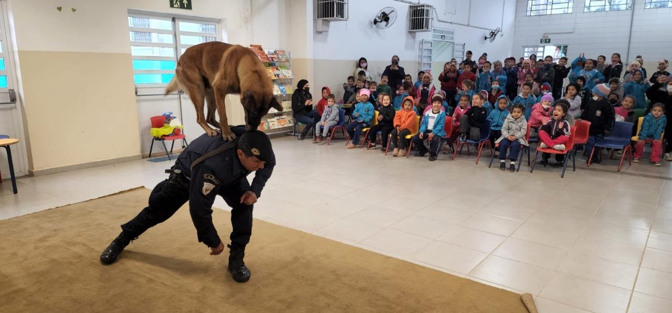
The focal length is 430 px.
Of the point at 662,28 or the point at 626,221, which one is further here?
the point at 662,28

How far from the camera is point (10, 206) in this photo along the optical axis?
4.46 meters

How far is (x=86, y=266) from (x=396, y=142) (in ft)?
16.9

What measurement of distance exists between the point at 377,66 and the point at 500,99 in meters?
4.36

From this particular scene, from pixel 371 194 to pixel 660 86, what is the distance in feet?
19.2

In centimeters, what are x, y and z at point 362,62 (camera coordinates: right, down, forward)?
(60, -213, 978)

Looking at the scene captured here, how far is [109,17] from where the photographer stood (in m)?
6.14

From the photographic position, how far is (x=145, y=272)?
2949 millimetres

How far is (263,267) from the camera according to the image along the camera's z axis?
3.05 m

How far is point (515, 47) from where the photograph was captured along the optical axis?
1541 centimetres

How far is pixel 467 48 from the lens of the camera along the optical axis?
1346 centimetres

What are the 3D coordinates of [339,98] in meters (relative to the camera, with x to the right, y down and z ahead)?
(0.09, -1.32, 9.88)

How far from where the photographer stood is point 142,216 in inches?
119

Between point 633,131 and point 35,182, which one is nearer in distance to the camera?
point 35,182

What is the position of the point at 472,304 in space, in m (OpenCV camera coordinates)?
(0.82, 0.89, 2.60)

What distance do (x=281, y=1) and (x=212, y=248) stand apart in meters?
7.01

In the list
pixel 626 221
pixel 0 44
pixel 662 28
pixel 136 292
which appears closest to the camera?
pixel 136 292

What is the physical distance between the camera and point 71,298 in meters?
2.61

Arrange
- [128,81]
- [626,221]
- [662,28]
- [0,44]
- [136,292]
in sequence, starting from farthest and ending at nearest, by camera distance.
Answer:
[662,28] → [128,81] → [0,44] → [626,221] → [136,292]

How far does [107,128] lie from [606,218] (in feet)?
21.1

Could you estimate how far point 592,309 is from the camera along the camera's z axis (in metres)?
2.61

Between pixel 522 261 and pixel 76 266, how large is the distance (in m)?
3.23

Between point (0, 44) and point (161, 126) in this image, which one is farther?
point (161, 126)
